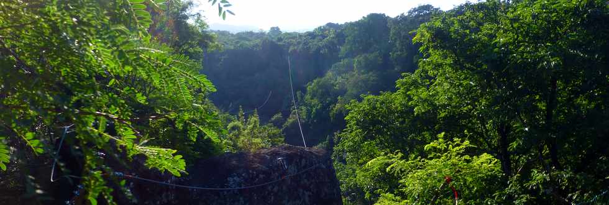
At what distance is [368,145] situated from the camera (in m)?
12.1

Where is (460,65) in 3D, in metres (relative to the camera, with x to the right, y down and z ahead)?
(2.64, -0.62, 7.53)

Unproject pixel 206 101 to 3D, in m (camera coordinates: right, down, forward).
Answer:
(-3.77, -0.04, 17.17)

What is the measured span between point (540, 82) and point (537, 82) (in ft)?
0.16

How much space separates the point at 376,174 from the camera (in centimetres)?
1076

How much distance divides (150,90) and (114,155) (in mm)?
3044

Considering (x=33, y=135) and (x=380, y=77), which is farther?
(x=380, y=77)

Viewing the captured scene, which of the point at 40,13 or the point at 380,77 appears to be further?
the point at 380,77

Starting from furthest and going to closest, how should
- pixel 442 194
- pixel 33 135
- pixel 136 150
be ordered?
pixel 442 194 > pixel 136 150 > pixel 33 135

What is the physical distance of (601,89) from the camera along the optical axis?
258 inches

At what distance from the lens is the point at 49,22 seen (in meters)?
2.12

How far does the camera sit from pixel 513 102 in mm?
6566

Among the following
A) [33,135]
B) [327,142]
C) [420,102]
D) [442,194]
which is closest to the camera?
[33,135]

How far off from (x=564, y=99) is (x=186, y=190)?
19.6 ft

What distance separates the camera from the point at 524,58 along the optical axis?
6562 mm

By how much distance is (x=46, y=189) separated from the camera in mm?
3186

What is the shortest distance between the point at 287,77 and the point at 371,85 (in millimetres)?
22506

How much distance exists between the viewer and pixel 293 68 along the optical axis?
214 ft

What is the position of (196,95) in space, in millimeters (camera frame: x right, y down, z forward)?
(-1930, -127, 7945)

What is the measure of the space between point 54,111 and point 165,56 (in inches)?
27.3

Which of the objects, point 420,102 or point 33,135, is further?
point 420,102

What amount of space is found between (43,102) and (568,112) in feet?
23.0

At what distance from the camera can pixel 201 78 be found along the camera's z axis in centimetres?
268
